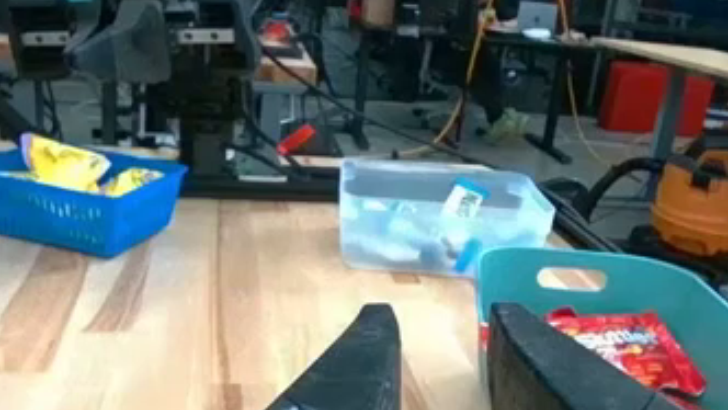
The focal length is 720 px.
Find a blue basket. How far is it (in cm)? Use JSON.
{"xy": [95, 224], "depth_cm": 55.6}
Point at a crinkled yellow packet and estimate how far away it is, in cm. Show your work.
Position in the image: (66, 167)
Edge pixels: (23, 154), (101, 177)
Apparent size = sqrt((101 - 23)^2 + (177 - 154)^2) = 81 px
Physical size: about 6.5 cm
Depth = focal length * physical size / apparent size = 720 * 6.5 / 81 = 57.8 cm
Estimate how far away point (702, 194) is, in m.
2.995
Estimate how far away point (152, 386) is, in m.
0.414
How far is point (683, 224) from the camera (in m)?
3.053
